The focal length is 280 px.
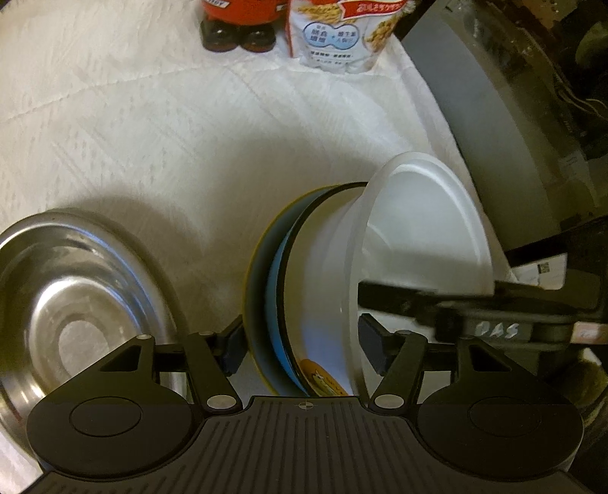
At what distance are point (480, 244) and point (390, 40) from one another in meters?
0.332

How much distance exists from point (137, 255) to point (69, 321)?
0.311ft

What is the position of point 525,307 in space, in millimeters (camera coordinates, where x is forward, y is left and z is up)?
(108, -111, -29)

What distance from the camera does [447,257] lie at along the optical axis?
17.7cm

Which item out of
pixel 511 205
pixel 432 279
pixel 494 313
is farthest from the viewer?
pixel 511 205

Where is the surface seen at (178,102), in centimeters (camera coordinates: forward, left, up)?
(22.2, 11.7, 13.9)

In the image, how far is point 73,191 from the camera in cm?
17.5

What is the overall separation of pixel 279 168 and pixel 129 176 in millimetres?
131

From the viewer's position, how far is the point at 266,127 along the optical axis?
247 mm

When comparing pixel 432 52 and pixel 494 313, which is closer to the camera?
pixel 494 313

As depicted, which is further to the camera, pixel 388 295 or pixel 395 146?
pixel 395 146

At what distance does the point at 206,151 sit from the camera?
0.222 m

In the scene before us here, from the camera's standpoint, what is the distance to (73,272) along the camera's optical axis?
0.150 metres

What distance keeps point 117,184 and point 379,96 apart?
0.303 metres

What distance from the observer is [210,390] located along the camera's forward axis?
0.064 metres

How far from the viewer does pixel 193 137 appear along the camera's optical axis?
22.1 centimetres

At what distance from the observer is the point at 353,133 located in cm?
27.8

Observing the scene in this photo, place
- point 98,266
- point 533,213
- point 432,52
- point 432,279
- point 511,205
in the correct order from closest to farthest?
point 98,266 < point 432,279 < point 533,213 < point 511,205 < point 432,52

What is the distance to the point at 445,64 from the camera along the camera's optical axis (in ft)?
0.880

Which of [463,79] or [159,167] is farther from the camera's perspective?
[463,79]

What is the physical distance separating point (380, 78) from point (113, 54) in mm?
327

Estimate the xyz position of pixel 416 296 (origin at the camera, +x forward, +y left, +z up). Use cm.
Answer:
(14.3, -6.1, -2.5)
